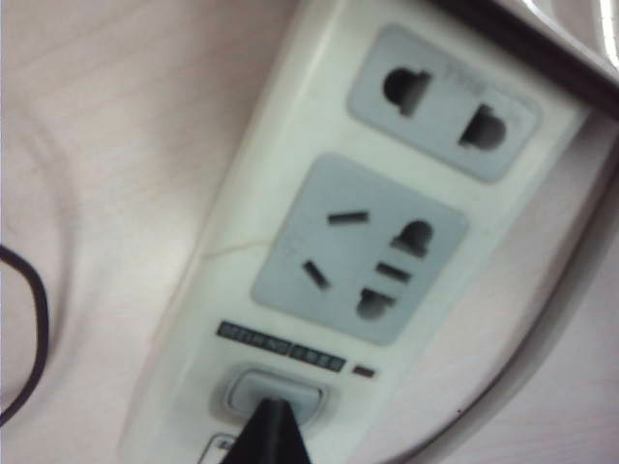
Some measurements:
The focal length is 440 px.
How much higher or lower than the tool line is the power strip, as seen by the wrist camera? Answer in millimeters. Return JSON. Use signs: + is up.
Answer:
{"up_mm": 55}
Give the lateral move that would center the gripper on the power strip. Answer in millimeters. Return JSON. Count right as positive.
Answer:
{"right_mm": 24}
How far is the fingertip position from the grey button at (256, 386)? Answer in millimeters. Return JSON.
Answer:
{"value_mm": 7}
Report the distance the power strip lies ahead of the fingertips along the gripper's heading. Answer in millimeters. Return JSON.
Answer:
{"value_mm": 13}
